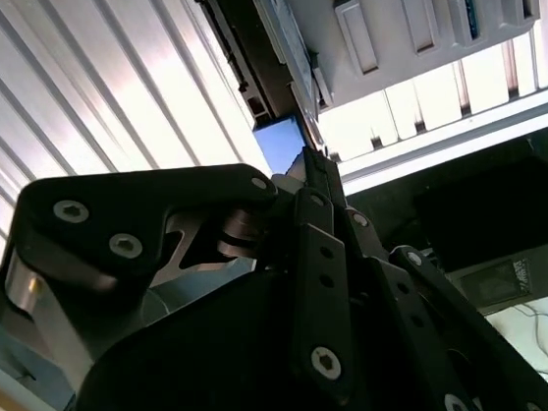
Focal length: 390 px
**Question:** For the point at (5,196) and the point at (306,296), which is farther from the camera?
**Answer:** the point at (5,196)

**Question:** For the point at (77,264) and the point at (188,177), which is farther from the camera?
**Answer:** the point at (188,177)

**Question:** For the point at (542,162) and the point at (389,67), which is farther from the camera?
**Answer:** the point at (542,162)

